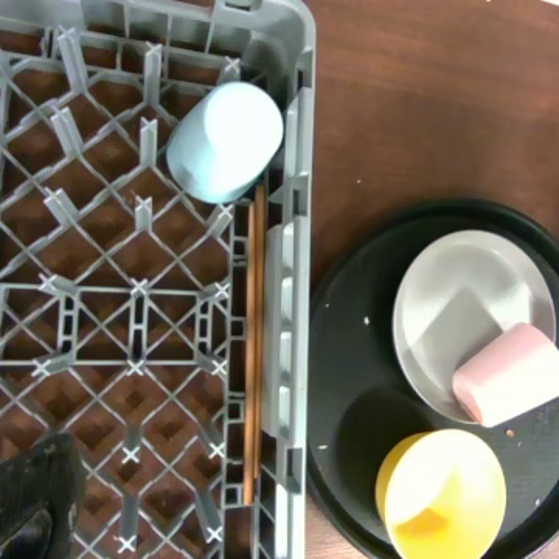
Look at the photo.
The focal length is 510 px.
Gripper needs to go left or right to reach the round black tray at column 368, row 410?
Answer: Right
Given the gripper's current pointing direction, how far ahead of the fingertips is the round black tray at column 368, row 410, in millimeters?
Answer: 293 millimeters
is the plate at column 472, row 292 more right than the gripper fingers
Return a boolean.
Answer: True
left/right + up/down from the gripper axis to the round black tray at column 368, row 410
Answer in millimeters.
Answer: 32 millimeters right, then 240 millimeters down
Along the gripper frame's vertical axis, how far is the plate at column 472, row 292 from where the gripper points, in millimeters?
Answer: 164 millimeters down
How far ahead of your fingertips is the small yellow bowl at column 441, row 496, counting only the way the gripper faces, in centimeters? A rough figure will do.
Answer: 26 centimeters
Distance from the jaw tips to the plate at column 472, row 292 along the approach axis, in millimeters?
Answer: 383 millimeters
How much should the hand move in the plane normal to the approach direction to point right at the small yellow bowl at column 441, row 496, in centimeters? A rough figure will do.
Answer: 10 centimeters right, then 32 centimeters down
